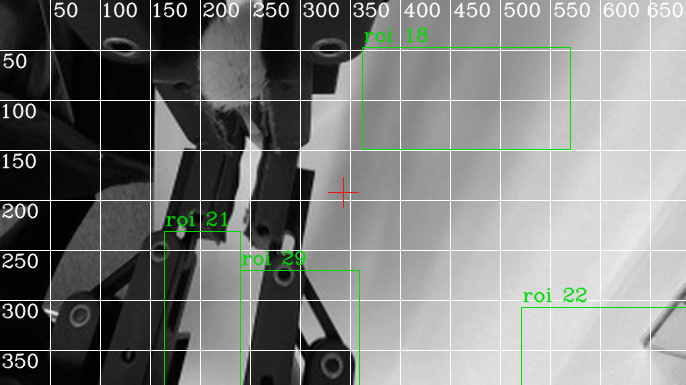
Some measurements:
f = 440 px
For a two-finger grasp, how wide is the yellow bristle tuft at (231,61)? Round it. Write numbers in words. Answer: One centimetre
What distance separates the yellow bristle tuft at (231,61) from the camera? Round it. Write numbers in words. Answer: Seven centimetres
